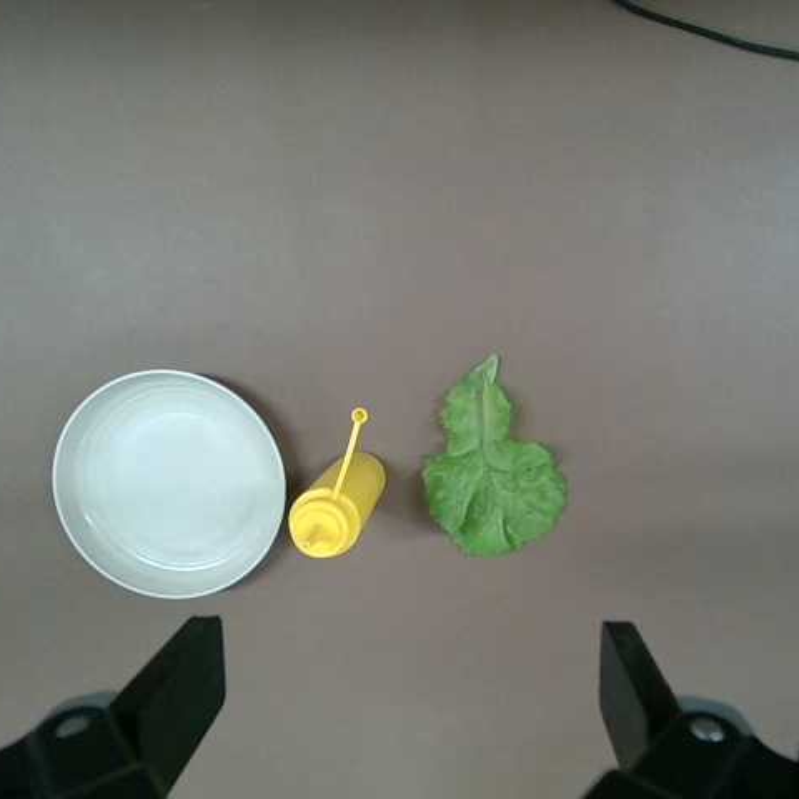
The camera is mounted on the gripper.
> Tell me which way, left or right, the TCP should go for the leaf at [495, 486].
It's right for the leaf at [495, 486].
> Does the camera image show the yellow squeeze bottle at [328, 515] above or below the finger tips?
In the camera image, the yellow squeeze bottle at [328, 515] is above the finger tips.
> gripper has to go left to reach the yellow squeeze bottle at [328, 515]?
yes
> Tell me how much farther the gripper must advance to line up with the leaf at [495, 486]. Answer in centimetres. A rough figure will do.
Looks like 38 cm.
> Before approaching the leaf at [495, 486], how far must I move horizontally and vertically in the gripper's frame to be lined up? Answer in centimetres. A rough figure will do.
The gripper should go 4 cm right and 6 cm down.
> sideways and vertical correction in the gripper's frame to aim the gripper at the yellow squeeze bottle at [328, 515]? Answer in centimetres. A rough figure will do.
You'd move 7 cm left and 4 cm down.
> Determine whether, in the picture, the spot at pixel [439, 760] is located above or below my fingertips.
In the picture, the spot at pixel [439, 760] is below the fingertips.
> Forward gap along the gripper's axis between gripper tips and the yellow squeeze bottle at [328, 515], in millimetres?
245 mm or so.
